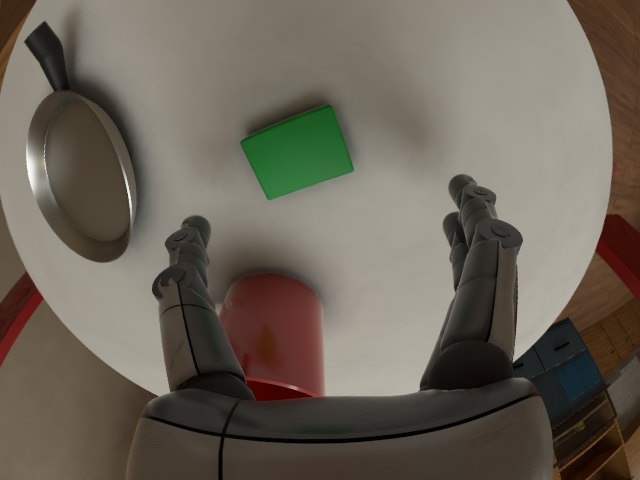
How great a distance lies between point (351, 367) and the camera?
31.5cm

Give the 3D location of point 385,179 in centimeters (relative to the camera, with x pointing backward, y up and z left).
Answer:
(-16.3, 4.2, -4.5)

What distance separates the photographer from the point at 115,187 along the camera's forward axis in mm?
156

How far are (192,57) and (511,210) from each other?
274 millimetres

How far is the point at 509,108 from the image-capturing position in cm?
12.5

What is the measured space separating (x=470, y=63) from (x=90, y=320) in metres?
0.609

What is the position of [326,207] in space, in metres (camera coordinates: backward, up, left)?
(-0.176, 0.023, -0.005)

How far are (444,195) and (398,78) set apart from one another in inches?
3.60

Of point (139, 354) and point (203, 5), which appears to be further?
point (139, 354)

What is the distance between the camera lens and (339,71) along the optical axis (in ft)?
0.404

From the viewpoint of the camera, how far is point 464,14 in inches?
3.60

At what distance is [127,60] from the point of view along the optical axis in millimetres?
104

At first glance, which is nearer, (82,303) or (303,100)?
(303,100)

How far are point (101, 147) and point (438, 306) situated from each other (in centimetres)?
35.6

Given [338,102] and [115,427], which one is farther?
[115,427]

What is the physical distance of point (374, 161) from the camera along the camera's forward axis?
156 mm

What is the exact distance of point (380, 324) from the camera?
0.255m

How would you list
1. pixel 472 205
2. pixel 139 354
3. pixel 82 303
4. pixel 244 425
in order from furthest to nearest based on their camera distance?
pixel 139 354, pixel 82 303, pixel 472 205, pixel 244 425

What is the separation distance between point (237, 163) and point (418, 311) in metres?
0.225

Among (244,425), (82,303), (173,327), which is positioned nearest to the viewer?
(244,425)

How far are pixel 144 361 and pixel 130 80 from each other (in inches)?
18.70

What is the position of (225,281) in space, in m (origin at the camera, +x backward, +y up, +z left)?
(-0.219, -0.039, 0.089)

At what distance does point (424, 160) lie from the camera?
0.505ft
